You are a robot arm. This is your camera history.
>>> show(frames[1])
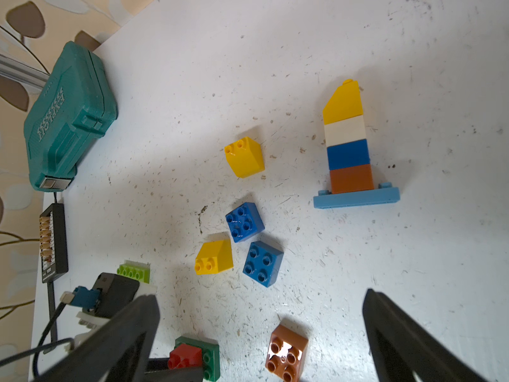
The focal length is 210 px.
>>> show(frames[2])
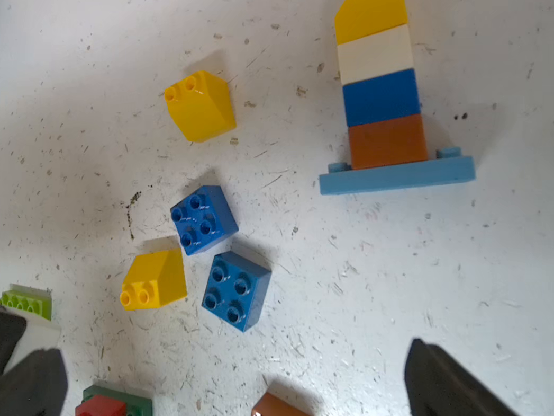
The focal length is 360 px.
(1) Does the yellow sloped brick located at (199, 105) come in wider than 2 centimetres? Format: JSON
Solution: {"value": true}
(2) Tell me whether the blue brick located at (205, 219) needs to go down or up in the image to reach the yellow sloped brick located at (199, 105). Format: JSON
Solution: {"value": "up"}
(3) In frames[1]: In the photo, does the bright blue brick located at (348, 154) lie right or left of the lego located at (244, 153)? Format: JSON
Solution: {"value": "right"}
